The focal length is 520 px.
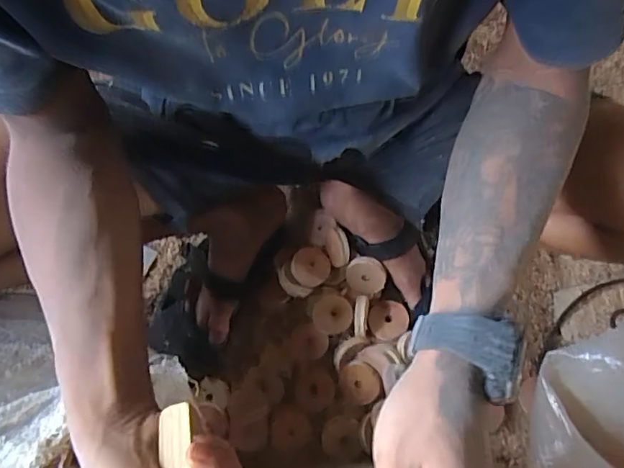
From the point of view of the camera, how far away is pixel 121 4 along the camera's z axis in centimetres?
28.5

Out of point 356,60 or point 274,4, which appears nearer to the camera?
point 274,4

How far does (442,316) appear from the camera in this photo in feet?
1.01

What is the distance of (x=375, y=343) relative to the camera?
66.6 cm

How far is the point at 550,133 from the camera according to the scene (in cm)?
33.5

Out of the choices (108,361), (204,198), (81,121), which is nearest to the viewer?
(108,361)

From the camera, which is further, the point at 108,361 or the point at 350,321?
the point at 350,321

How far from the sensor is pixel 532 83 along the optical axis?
347 mm

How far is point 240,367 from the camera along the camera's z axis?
70.2 cm

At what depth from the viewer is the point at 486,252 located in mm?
318

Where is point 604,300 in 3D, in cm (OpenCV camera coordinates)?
(39.9, 9.1, 71.6)

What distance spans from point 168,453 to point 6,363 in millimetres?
192

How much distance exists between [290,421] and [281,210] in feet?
0.89

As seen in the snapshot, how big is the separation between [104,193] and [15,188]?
0.06 m

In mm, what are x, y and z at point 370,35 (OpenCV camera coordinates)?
(37, -125, 329)

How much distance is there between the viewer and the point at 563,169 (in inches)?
13.38

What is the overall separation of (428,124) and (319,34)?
22.0 centimetres

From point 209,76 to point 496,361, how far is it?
0.26 meters

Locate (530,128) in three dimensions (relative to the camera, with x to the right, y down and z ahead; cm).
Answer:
(14.1, -6.8, 33.8)

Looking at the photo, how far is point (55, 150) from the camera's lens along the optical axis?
0.36 meters

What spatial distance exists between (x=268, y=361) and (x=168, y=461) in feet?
1.27

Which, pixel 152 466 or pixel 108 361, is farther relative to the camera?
pixel 108 361

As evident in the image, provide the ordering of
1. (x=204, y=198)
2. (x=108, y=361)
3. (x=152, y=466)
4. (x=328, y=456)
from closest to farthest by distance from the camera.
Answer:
1. (x=152, y=466)
2. (x=108, y=361)
3. (x=204, y=198)
4. (x=328, y=456)
